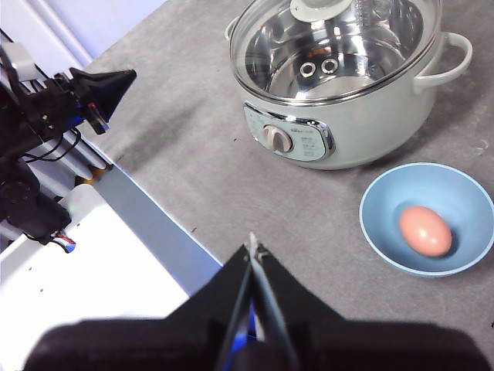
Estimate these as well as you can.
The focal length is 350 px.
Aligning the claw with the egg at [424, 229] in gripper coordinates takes 17cm right and 10cm down.
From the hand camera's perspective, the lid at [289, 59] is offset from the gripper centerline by 6cm up.
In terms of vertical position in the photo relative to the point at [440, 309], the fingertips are further up.
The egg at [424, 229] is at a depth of 36cm.
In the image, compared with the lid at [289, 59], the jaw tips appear lower.
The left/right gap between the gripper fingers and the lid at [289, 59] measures 5cm right.
